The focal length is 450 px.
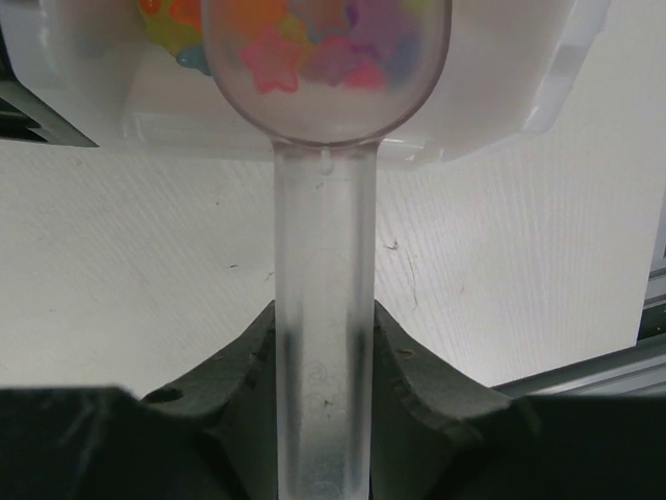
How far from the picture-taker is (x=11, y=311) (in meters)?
0.231

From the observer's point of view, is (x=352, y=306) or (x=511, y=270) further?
(x=511, y=270)

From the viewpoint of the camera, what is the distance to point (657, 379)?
0.356m

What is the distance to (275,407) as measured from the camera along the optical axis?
0.102 meters

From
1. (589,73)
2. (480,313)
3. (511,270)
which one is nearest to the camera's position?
(589,73)

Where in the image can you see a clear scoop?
(324,240)

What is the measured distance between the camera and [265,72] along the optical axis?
102 millimetres

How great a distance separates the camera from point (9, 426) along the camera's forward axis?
32 millimetres

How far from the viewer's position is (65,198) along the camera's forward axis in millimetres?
194

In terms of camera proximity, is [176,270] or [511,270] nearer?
[176,270]

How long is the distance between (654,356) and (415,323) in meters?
0.207

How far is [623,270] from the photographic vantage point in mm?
263

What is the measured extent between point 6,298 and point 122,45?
169 mm

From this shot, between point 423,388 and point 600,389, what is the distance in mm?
352

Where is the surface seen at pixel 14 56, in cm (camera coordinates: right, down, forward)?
(-6.1, -3.7, 8.4)

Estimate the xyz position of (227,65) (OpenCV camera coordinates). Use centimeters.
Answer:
(-2.4, -4.2, 10.1)

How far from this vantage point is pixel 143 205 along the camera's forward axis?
7.91 inches
